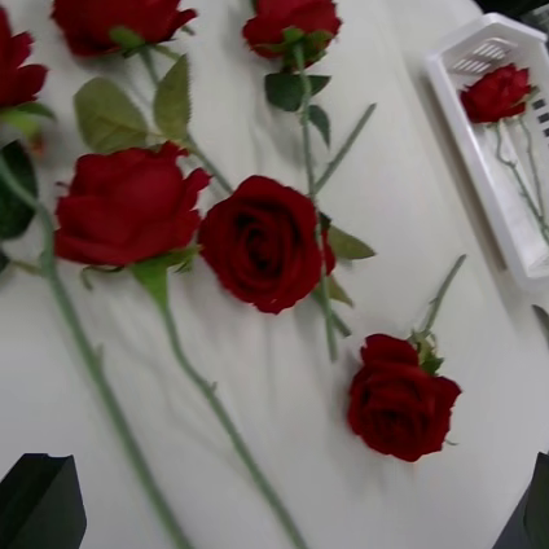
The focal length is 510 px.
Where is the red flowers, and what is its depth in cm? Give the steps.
Location: (267, 241)
Opposite edges: (229, 198), (308, 294)
Span in the image = √((308 − 229)² + (294 − 198)²) = 124 px
Actual span ≈ 8.3 cm
Distance from the camera = focal length × actual span ÷ span in the image = 510 × 8.3 ÷ 124 = 34.1 cm
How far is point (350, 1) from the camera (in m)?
0.649
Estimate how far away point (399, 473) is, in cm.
42.2
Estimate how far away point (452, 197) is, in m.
0.665
